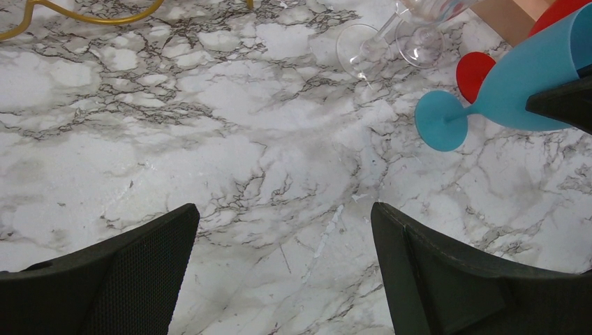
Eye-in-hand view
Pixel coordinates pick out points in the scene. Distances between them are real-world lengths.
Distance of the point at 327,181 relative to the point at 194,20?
Approx. 211 mm.
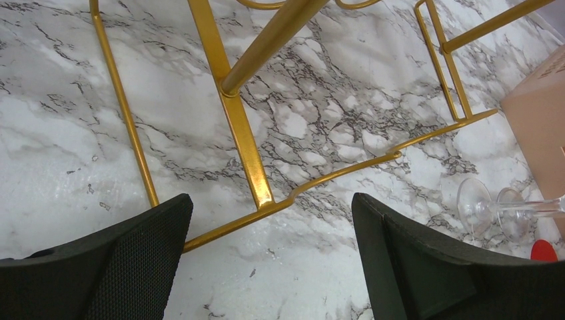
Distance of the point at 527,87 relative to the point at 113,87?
Approx. 510 mm.
